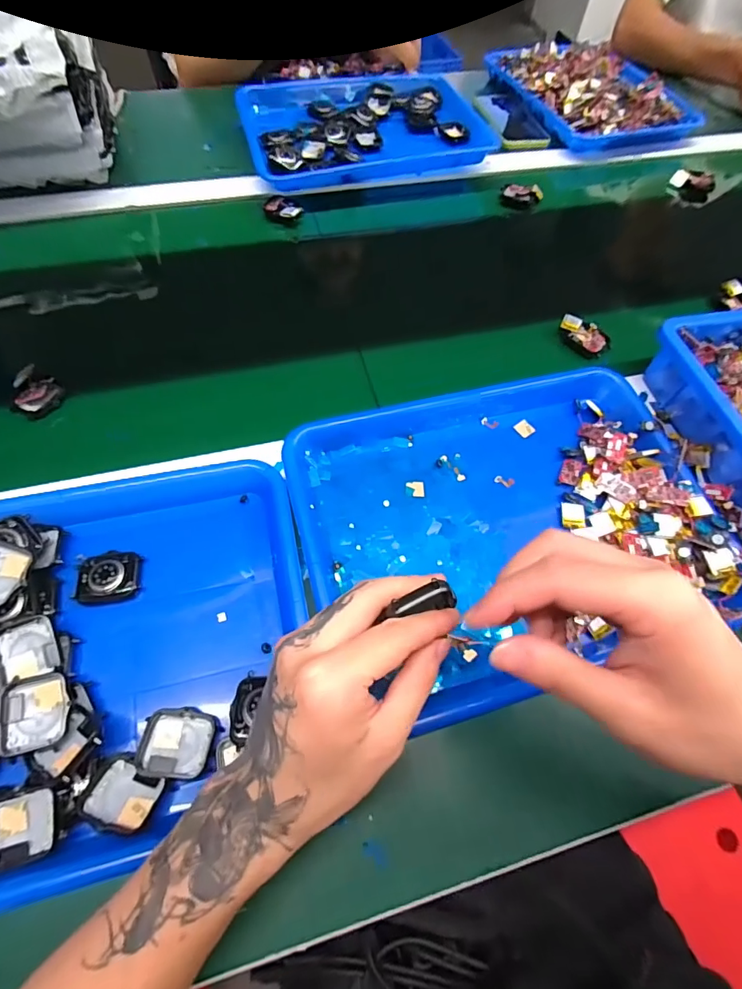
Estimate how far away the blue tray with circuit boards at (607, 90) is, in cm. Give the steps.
Edge pixels: (486, 58), (702, 125)
Actual size ≈ 36.1 cm
Size in pixels = √((702 − 486)² + (125 − 58)²) = 226 px
Focal length ≈ 450 px
Depth = focal length × actual size ÷ size in pixels = 450 × 36.1 ÷ 226 = 71.9 cm
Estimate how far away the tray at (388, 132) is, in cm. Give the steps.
Edge pixels: (246, 142), (480, 116)
Actual size ≈ 34.8 cm
Size in pixels = √((480 − 246)² + (142 − 116)²) = 235 px
Depth = focal length × actual size ÷ size in pixels = 450 × 34.8 ÷ 235 = 66.6 cm
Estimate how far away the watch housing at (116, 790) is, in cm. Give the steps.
Edge pixels: (133, 758), (90, 823)
Actual size ≈ 4.8 cm
Size in pixels = √((133 − 90)² + (823 − 758)²) = 78 px
Depth = focal length × actual size ÷ size in pixels = 450 × 4.8 ÷ 78 = 27.7 cm
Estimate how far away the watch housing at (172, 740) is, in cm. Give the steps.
Edge pixels: (138, 744), (213, 744)
Actual size ≈ 4.8 cm
Size in pixels = 213 − 138 = 75 px
Depth = focal length × actual size ÷ size in pixels = 450 × 4.8 ÷ 75 = 28.8 cm
